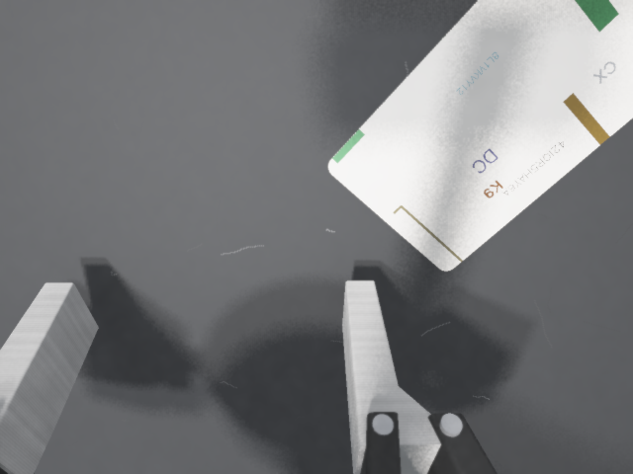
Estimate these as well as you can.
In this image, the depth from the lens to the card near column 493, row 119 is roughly 12cm.
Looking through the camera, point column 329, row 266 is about 14cm away.
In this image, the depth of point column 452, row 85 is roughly 12cm.
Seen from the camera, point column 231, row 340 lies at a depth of 16cm.
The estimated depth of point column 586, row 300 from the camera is 15cm.
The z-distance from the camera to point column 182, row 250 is 14cm.
